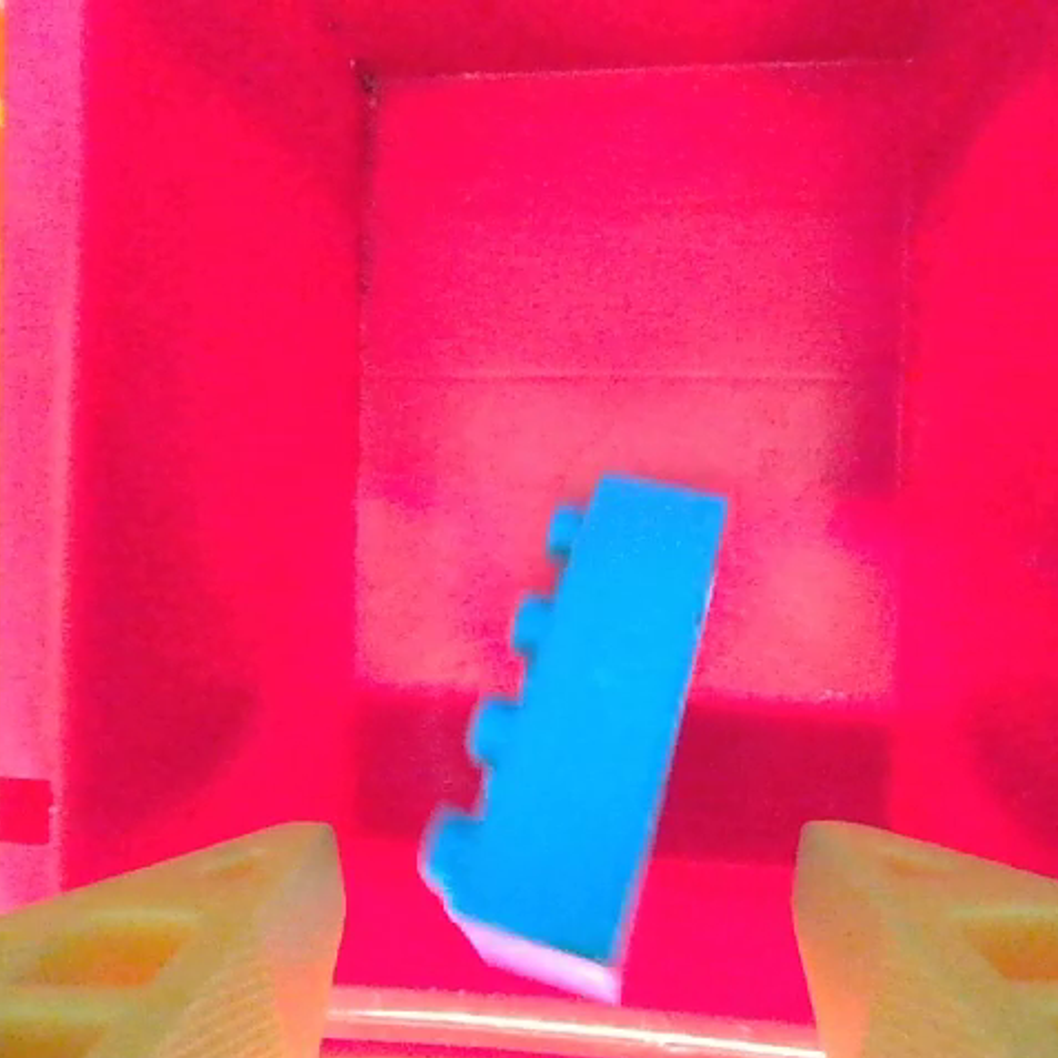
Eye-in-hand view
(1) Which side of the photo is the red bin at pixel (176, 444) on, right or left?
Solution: left
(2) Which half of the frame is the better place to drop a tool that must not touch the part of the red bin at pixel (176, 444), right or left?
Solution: right
